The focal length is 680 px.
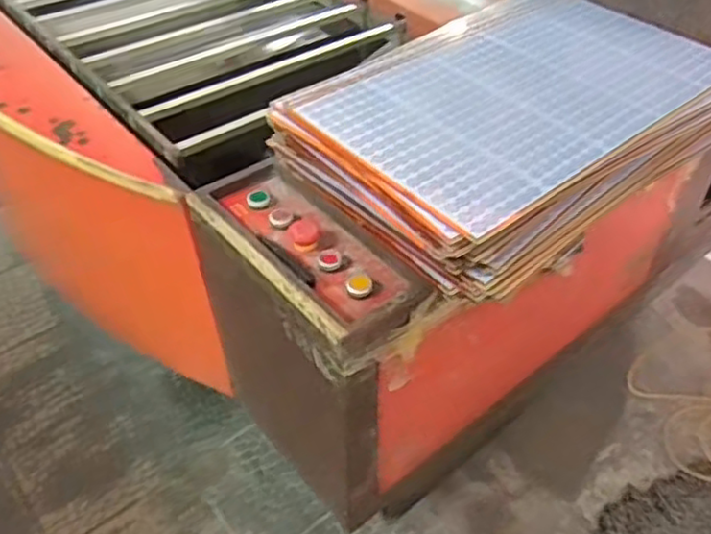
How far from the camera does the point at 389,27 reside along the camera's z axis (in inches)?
51.34

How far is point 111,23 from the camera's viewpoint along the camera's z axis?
151.5 cm

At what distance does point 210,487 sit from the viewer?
155.8 centimetres

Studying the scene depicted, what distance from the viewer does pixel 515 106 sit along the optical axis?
86.6 centimetres

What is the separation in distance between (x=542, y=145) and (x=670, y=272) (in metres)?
0.93

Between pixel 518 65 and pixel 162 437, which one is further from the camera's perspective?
pixel 162 437

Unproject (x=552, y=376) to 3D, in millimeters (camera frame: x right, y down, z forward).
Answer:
(466, 257, 1572)

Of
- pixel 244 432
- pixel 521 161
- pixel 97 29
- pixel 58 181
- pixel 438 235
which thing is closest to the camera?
pixel 438 235

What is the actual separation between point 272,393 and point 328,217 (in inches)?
13.14

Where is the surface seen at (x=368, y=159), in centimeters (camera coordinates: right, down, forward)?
(1.7, -12.6, 79.7)

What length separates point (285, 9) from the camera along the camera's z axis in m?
1.47

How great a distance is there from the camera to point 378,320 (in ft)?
2.38

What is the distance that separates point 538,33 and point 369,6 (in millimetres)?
409

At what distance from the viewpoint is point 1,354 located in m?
1.88

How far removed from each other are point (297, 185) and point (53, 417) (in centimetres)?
119.1

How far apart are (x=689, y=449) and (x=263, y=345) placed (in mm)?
1143

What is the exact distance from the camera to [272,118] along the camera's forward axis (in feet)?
2.84

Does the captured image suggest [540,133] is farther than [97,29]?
No

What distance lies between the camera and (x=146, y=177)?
91.4 cm

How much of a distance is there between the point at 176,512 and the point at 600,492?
97.1 centimetres

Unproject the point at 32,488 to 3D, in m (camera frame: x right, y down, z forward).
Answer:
(-0.733, 0.504, 1.606)

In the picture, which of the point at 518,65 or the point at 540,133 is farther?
the point at 518,65

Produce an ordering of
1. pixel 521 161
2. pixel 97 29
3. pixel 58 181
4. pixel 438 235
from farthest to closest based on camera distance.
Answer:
1. pixel 97 29
2. pixel 58 181
3. pixel 521 161
4. pixel 438 235
